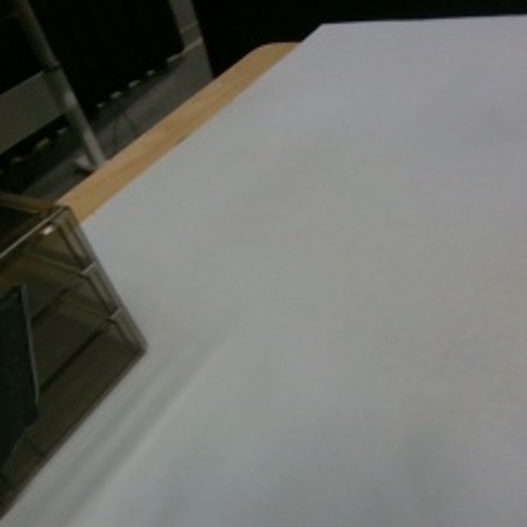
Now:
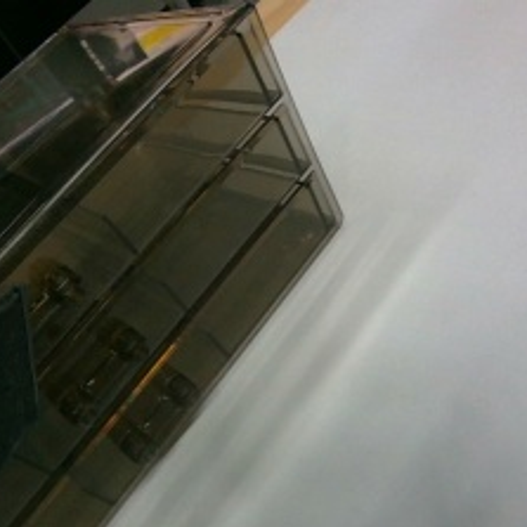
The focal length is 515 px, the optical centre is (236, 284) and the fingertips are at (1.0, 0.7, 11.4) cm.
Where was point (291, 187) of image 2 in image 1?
[104, 322]
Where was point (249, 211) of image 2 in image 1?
[77, 329]
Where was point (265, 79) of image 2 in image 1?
[77, 251]
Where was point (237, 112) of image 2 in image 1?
[61, 268]
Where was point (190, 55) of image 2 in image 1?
[33, 226]
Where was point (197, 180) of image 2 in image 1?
[41, 303]
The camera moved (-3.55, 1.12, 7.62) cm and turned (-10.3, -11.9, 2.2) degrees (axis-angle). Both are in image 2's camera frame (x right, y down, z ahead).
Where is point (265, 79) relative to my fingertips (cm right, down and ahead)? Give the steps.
In image 1: (77, 251)
Lens distortion: small
Corrected for the turn = (77, 251) rotated by (10.3, 11.9, -2.2) degrees = (183, 163)
Shift in y = 163 - 79 = 84 px
Pixels from centre = 163 - 284 = -121 px
Depth = (focal length * move down - pixels from centre * move ahead) / shift = (515 * 1.12 - (-121) * 7.62) / 84 = (576.8 - (-922.02)) / 84 = 1498.82 / 84 = 17.8 cm
Right of the camera = (x - centre x) * depth / focal length = (265 - 236) * 17.8 / 515 = 1.0 cm
Down from the camera = (y - centre y) * depth / focal length = (79 - 284) * 17.8 / 515 = -7.1 cm
Offset = (right, down, depth) - fingertips = (1.0, -7.1, 17.8) - (1.0, 0.7, 11.4) = (0.0, -7.8, 6.4) cm
Between the fingers? no
